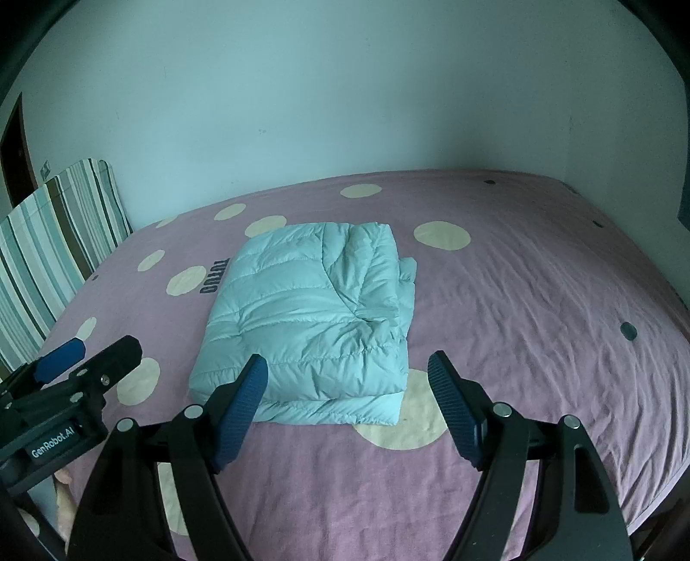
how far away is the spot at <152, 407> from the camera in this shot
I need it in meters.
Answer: It's about 0.261m away.
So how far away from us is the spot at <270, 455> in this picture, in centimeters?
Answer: Depth: 21.5cm.
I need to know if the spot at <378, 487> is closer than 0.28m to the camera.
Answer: yep
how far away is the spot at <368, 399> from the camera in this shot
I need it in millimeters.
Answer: Roughly 218mm.
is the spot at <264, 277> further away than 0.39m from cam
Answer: nope
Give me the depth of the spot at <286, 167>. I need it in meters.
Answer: Approximately 0.799m.
